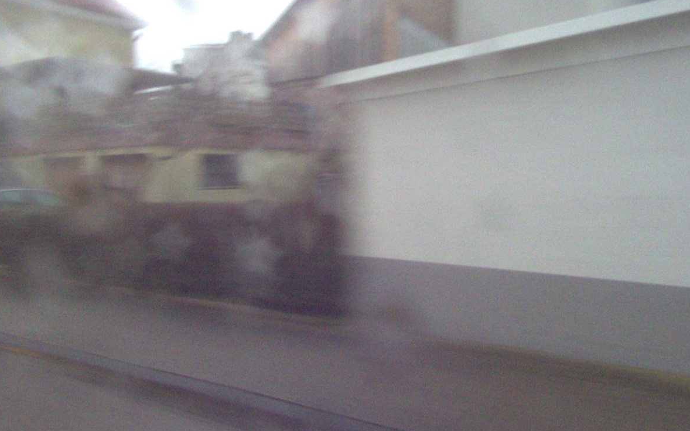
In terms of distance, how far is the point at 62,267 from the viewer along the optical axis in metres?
7.96

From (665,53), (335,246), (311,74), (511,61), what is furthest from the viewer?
(311,74)

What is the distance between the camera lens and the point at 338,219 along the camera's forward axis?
5.68 m

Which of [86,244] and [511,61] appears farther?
[86,244]

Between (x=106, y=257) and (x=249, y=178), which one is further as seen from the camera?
(x=249, y=178)

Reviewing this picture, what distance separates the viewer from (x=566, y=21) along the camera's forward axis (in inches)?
166

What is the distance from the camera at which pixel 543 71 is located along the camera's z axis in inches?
173

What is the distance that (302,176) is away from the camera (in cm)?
1610

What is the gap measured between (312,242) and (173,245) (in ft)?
6.33

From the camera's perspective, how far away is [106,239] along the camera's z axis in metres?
7.39

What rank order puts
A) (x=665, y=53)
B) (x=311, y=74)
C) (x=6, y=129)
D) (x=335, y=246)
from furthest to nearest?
(x=311, y=74), (x=6, y=129), (x=335, y=246), (x=665, y=53)

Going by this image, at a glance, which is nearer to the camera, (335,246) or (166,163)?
(335,246)

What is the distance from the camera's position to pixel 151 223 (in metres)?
6.82

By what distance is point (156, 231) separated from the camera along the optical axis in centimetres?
669

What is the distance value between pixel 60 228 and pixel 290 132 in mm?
8382

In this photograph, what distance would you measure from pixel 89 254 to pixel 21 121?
1166 centimetres

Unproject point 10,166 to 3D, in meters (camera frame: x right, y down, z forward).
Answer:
(-10.30, -1.44, 17.09)

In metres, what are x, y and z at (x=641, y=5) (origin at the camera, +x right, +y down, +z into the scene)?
(1.93, -1.34, 3.95)

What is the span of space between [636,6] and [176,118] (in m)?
8.06

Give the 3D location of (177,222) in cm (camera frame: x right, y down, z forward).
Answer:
(-195, 8, 662)

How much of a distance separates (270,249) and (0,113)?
15817 mm

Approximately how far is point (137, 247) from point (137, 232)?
0.56ft

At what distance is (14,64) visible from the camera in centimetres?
1746
